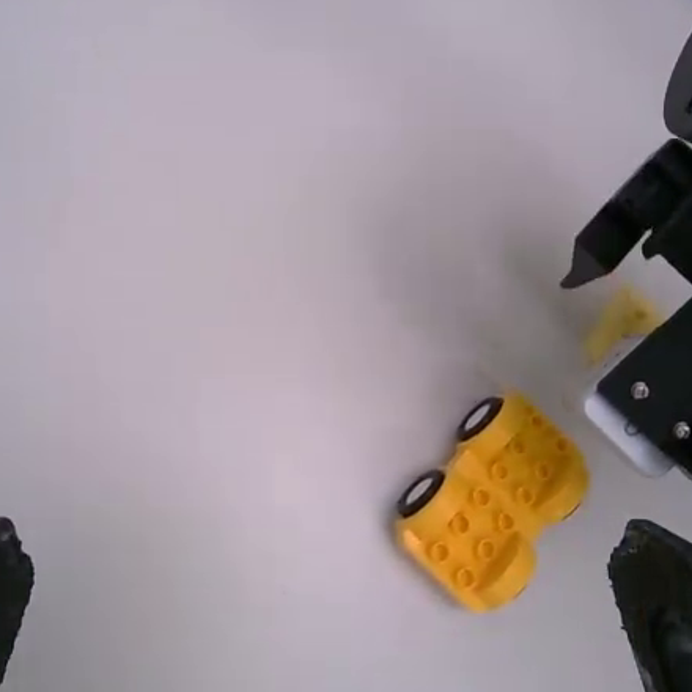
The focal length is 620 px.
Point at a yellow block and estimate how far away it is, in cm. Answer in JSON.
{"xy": [623, 326], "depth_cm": 32.9}
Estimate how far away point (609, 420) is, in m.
0.22
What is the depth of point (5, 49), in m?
0.30
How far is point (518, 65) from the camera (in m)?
0.38
